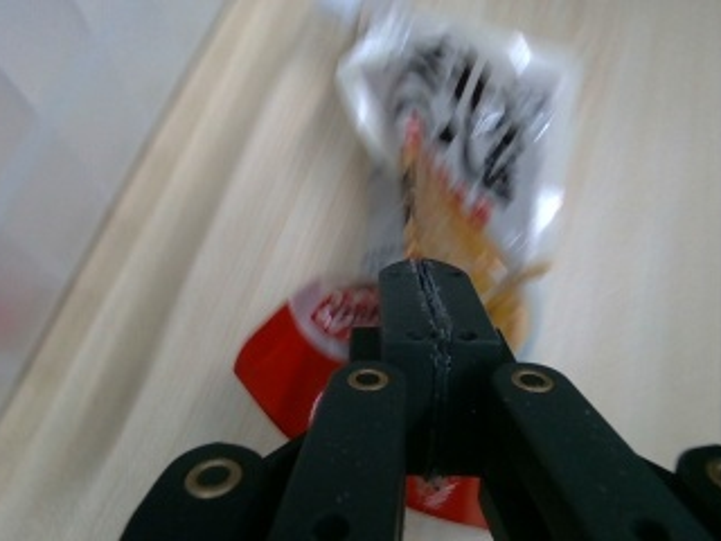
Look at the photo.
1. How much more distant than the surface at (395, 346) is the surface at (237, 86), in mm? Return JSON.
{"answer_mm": 99}
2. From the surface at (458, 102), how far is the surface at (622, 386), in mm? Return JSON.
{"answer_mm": 103}
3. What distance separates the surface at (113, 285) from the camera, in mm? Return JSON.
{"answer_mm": 146}
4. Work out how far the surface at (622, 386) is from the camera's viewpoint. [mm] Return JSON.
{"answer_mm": 145}
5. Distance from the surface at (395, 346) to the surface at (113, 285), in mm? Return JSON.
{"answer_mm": 106}
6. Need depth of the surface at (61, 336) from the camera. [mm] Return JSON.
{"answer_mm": 140}
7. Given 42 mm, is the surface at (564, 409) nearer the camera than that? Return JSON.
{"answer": false}
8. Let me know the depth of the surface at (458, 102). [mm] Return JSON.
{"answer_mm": 159}
